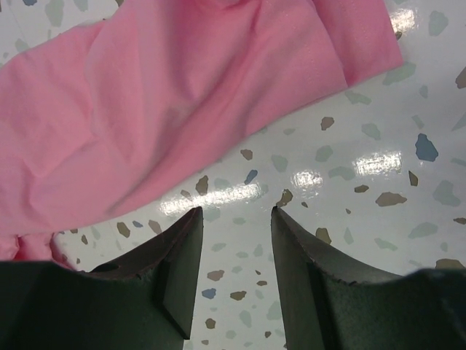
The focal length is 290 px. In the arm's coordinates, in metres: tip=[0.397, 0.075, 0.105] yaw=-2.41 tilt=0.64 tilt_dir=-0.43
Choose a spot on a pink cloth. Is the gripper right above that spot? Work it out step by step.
Pink cloth: pixel (121, 106)
Where the gripper would land: (270, 169)
Offset right in the image ≈ -0.109 m
Offset up in the image ≈ 0.051 m
Image right, in the arm's axes = (cos(yaw), sin(yaw)) = (cos(-2.41), sin(-2.41)) = (-0.744, -0.668)
Image up, in the arm's axes = (-sin(yaw), cos(yaw)) = (0.668, -0.744)
Move = offset right × image right + offset up × image up = -0.109 × (-0.744, -0.668) + 0.051 × (0.668, -0.744) = (0.115, 0.035) m
New position = tip + move = (0.397, 0.075) + (0.115, 0.035) = (0.512, 0.110) m
Distance to move = √(0.115² + 0.035²) = 0.120 m
Lined up (within 0.02 m)? 0.120 ≥ 0.02, so no
